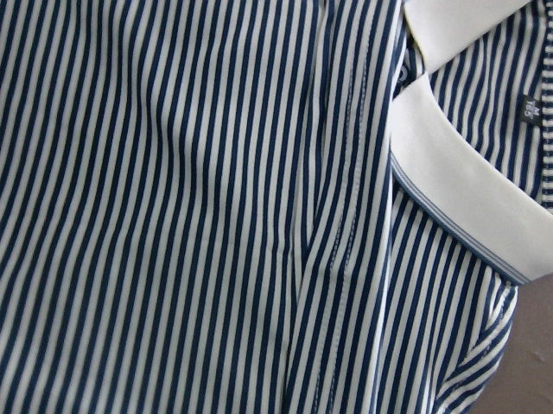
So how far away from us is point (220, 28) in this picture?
7.8 inches.

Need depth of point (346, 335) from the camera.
7.2 inches.

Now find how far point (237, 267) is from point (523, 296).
5.8 inches.

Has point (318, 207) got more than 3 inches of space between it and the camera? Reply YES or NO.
YES.

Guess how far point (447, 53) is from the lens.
8.2 inches.

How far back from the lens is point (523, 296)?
8.1 inches.

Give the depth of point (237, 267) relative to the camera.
7.3 inches.

